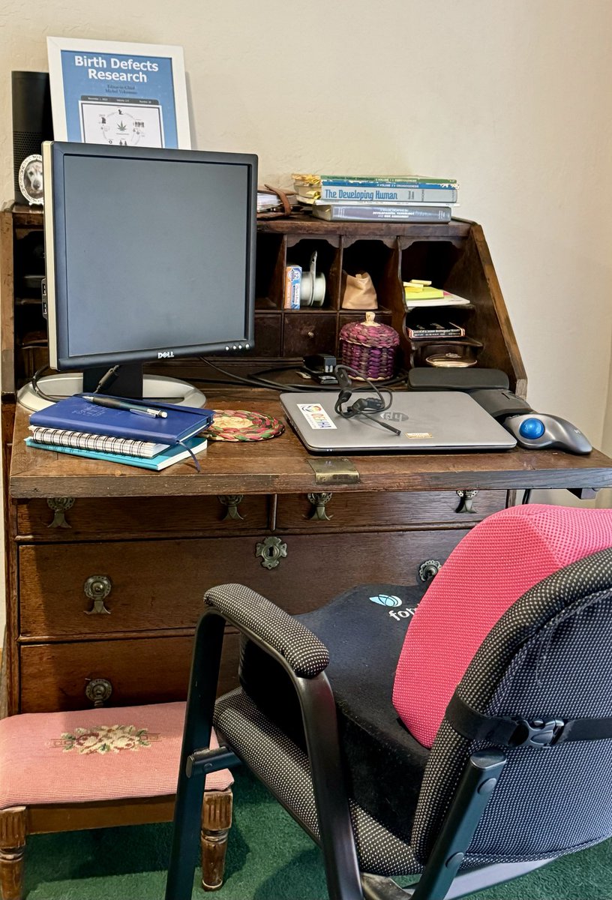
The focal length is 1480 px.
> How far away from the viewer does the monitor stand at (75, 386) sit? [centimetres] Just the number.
222.8
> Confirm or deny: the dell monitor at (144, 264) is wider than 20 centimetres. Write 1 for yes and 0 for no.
1
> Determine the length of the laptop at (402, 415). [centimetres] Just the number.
32.8
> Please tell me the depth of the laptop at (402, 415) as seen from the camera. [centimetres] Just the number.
219.0
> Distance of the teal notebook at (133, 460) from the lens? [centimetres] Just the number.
197.5
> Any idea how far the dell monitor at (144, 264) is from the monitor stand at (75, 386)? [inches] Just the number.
8.9
